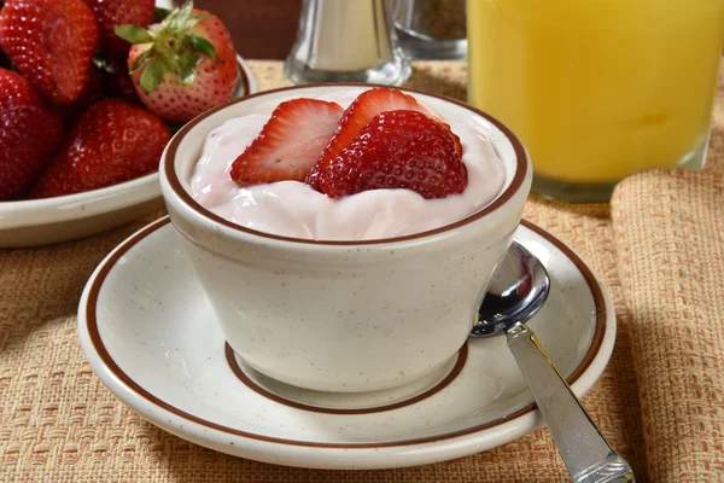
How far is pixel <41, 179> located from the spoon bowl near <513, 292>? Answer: I'd say 17.9 cm.
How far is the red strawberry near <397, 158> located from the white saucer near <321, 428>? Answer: I'd say 7.4 cm.
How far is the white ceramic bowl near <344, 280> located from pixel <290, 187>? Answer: I'd say 3.2 cm.
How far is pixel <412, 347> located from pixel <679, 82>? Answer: I'd say 18.3 cm.
